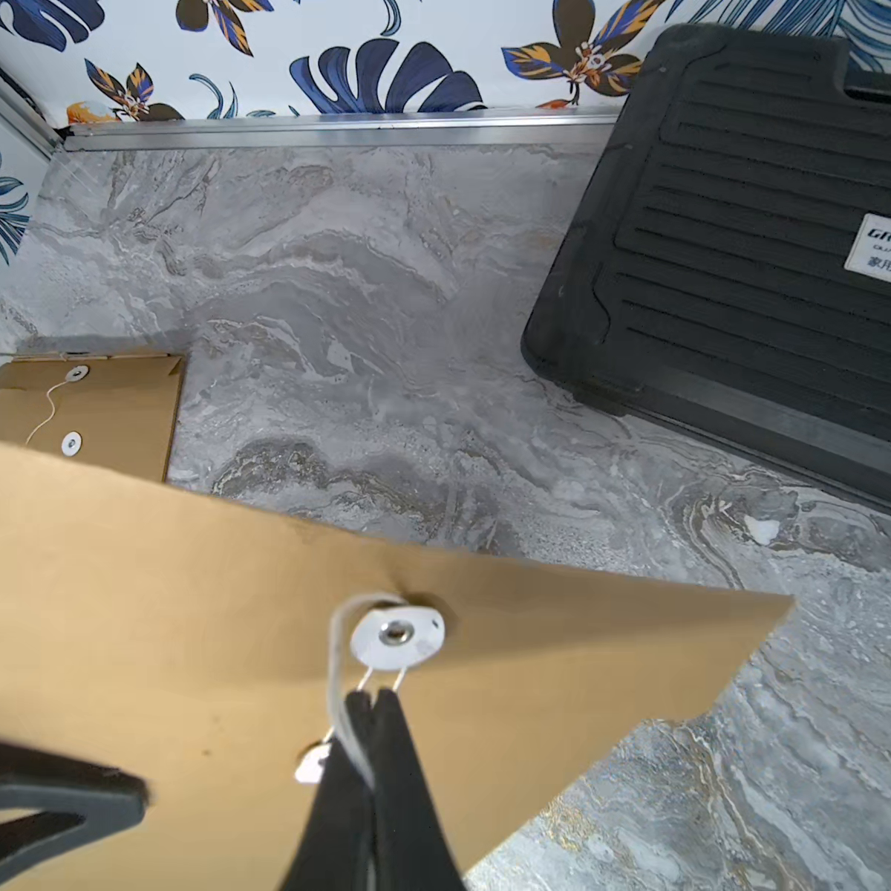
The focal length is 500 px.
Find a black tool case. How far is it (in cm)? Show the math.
Pixel: (706, 320)
Endpoints: (814, 478), (867, 72)
Apparent size = sqrt((867 - 814)^2 + (478 - 72)^2) = 409 px
Physical size: about 27.6 cm
Distance = focal length * physical size / apparent size = 500 * 27.6 / 409 = 33.7 cm
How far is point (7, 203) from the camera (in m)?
0.669
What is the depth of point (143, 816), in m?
0.152
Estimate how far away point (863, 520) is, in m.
0.351
